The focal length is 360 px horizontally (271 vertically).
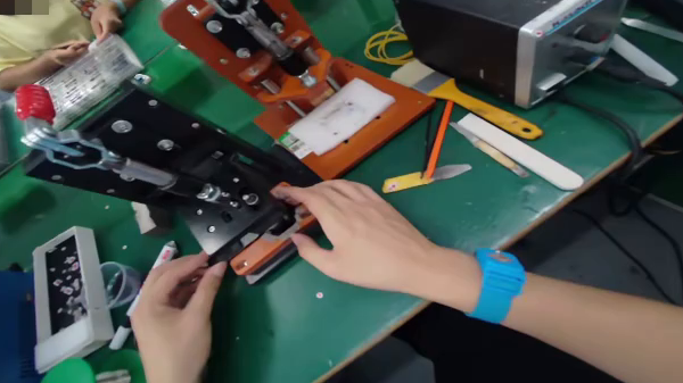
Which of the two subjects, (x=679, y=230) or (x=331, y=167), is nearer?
(x=331, y=167)

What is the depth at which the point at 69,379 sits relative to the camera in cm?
35.7

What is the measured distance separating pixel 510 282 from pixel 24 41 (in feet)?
3.88

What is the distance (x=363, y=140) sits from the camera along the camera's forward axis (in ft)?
1.28

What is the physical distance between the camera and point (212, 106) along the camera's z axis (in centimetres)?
75.1

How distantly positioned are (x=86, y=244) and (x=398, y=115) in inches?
18.74

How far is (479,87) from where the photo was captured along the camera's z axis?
36.8 centimetres

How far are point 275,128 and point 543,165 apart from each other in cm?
29.0

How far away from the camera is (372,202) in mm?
340

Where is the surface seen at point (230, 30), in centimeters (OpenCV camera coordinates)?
(-9.4, -18.2, 26.6)

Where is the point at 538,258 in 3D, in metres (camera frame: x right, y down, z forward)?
(0.500, 0.214, 1.042)

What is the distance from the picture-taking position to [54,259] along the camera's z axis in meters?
0.51

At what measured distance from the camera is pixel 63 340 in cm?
41.6

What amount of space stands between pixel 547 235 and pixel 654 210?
9.50 inches

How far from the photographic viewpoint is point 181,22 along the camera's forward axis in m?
0.24

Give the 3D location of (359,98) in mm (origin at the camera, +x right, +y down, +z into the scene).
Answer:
(21, -143, 394)

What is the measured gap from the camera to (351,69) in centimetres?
42.4

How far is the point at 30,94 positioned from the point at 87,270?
345mm

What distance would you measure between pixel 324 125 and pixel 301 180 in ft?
0.29
